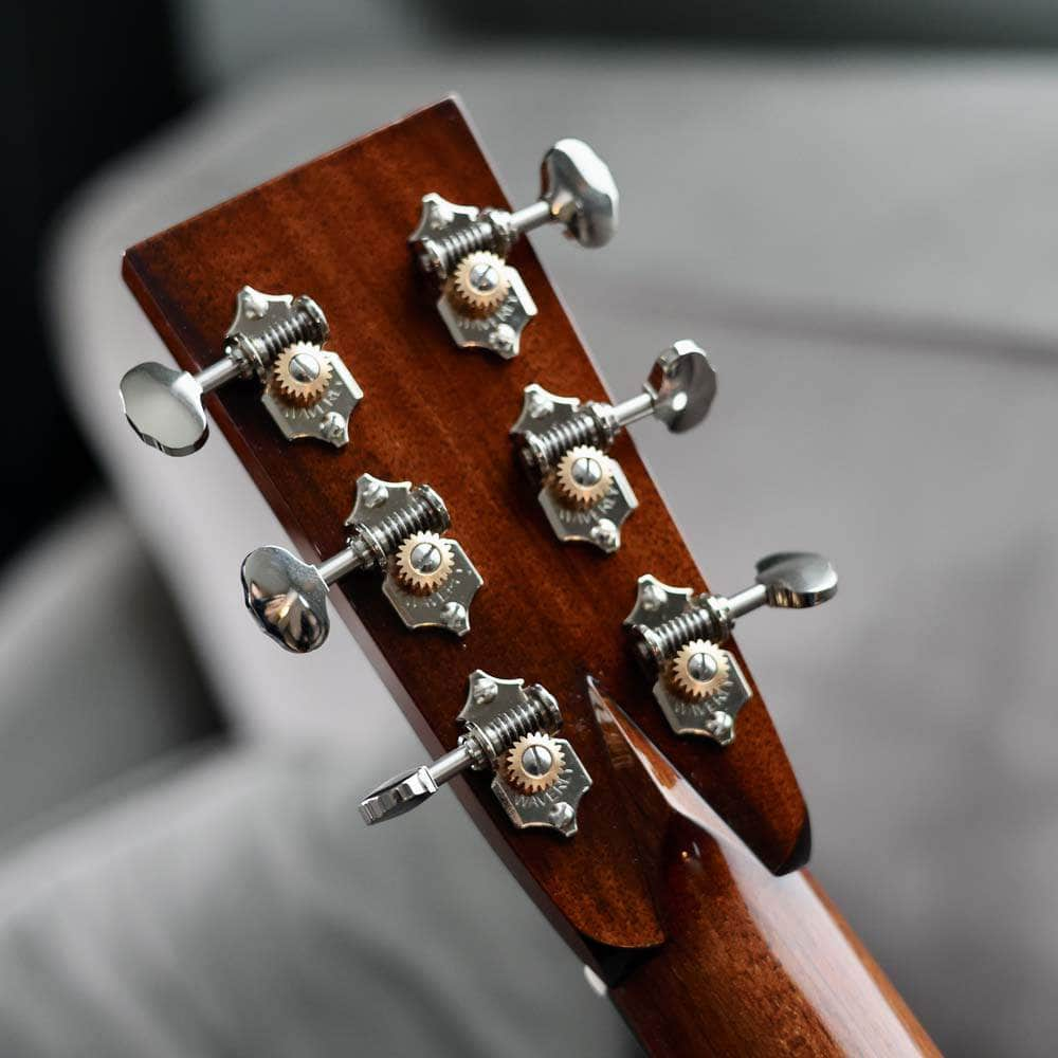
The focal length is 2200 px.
How far should the jaws open to grab the open-gear tuning machine at (250, 354)? Answer in centimetres. 2.7
Could you tell me the width of the worm gear at (423, 562)? Answer in centimetres. 1.1
How far away from the viewer does the open-gear tuning machine at (250, 354) sit? Answer in centimetres. 38.4
The acoustic guitar headstock at (472, 499) length? Answer in centimetres. 15.5
what is distance of the worm gear at (423, 562) to the camera
Answer in centimetres. 39.0
How far does the acoustic guitar headstock at (472, 499) lie from the point of view of this shot? Answer in centimetres. 40.5
